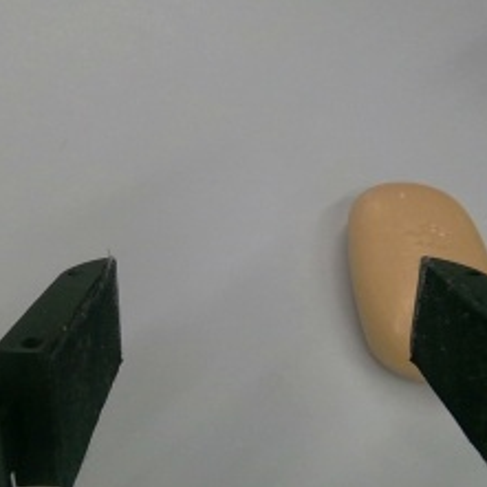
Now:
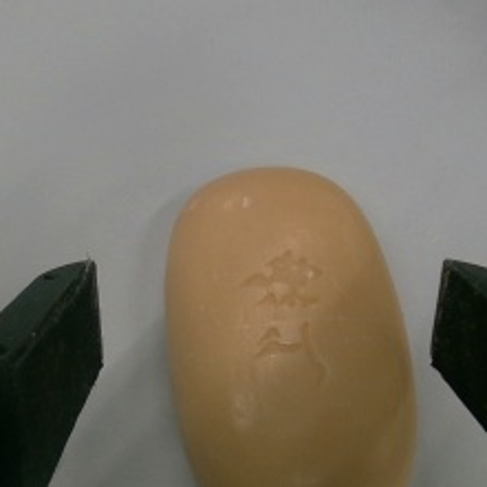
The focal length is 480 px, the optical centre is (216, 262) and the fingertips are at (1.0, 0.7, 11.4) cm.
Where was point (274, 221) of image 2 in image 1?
[412, 219]
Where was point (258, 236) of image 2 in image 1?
[403, 226]
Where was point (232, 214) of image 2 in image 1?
[385, 211]
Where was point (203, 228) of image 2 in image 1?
[368, 217]
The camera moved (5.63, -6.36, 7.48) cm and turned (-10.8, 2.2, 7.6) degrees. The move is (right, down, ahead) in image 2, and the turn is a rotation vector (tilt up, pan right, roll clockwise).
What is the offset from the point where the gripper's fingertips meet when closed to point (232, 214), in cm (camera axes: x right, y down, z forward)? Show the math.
Same point in image 1: (385, 211)
Lens distortion: small
Corrected for the turn = (385, 211) rotated by (10.8, -2.2, -7.6) degrees = (357, 96)
Shift in x = 357 - 232 = 125 px
Pixels from centre = 357 - 216 = 141 px
Depth = (focal length * move right - pixels from centre * move ahead) / shift = (480 * 5.63 - 141 * 7.48) / 125 = (2702.4 - 1054.68) / 125 = 1647.72 / 125 = 13.2 cm
Right of the camera = (x - centre x) * depth / focal length = (232 - 216) * 13.2 / 480 = 0.4 cm
Down from the camera = (y - centre y) * depth / focal length = (214 - 262) * 13.2 / 480 = -1.3 cm
From the fingertips = (right, down, depth) - fingertips = (0.4, -1.3, 13.2) - (1.0, 0.7, 11.4) = (-0.6, -2.0, 1.8) cm
Between the fingers? no
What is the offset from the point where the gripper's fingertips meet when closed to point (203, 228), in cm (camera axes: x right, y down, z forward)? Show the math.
Same point in image 1: (368, 217)
Lens distortion: small
Corrected for the turn = (368, 217) rotated by (10.8, -2.2, -7.6) degrees = (340, 105)
Shift in x = 340 - 203 = 137 px
Pixels from centre = 340 - 216 = 124 px
Depth = (focal length * move right - pixels from centre * move ahead) / shift = (480 * 5.63 - 124 * 7.48) / 137 = (2702.4 - 927.52) / 137 = 1774.88 / 137 = 13.0 cm
Right of the camera = (x - centre x) * depth / focal length = (203 - 216) * 13.0 / 480 = -0.4 cm
Down from the camera = (y - centre y) * depth / focal length = (228 - 262) * 13.0 / 480 = -0.9 cm
From the fingertips = (right, down, depth) - fingertips = (-0.4, -0.9, 13.0) - (1.0, 0.7, 11.4) = (-1.4, -1.6, 1.6) cm
Between the fingers? no
